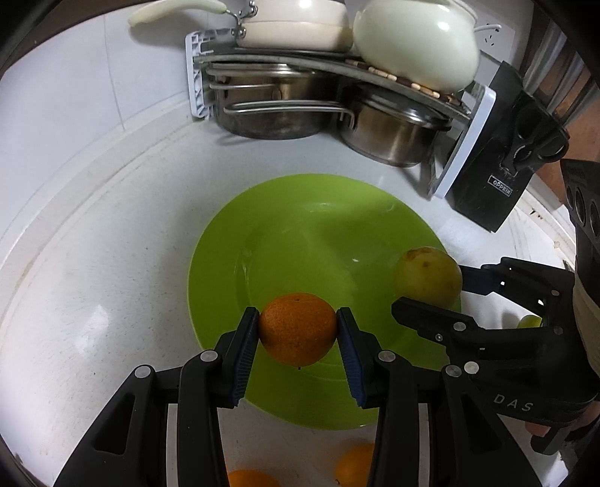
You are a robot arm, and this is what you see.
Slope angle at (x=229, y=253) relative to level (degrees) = 22°
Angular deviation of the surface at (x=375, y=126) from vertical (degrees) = 5°
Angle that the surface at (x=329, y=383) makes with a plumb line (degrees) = 70°
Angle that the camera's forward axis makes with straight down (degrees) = 37°
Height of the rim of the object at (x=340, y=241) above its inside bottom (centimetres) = 1.6 cm
